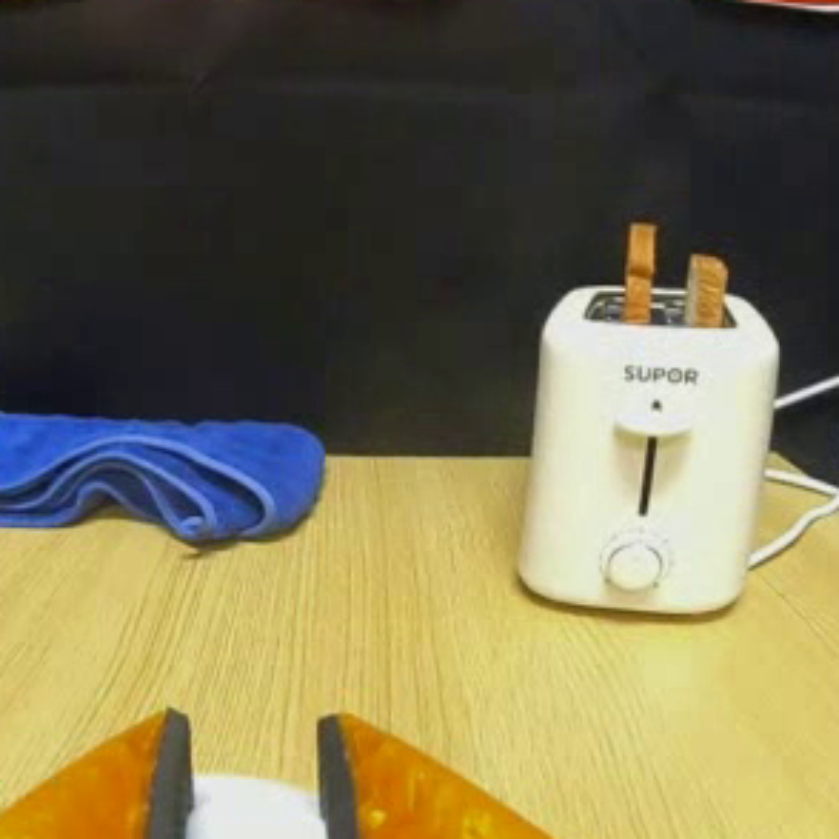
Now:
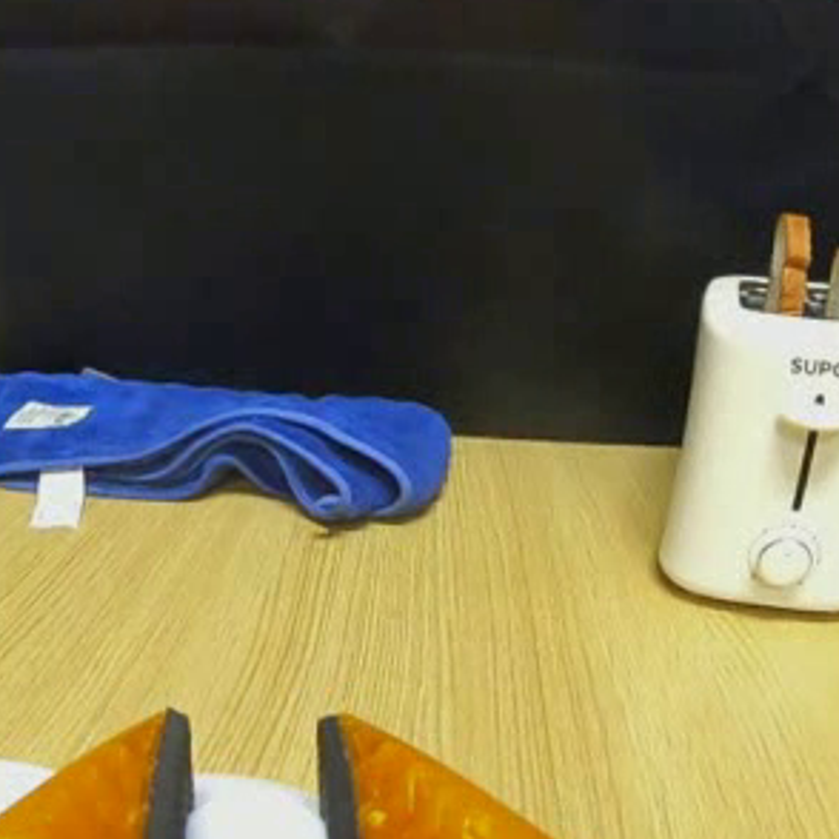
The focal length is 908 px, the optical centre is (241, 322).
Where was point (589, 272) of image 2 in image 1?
[452, 289]
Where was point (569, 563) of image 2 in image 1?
[430, 574]
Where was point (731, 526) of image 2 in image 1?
[581, 534]
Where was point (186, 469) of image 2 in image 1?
[61, 496]
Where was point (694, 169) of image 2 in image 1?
[552, 183]
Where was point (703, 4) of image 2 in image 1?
[551, 19]
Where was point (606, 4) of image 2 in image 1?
[455, 25]
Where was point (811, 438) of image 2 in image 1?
[651, 444]
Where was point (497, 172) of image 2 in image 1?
[352, 196]
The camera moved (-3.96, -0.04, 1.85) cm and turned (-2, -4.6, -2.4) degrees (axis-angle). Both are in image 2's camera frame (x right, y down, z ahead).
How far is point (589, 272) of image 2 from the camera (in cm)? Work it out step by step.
In image 1: (452, 289)
Lens distortion: too large to triangulate
Depth ≈ 56.1 cm
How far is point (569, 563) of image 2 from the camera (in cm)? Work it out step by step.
In image 1: (430, 574)
Lens distortion: too large to triangulate
Depth ≈ 44.3 cm
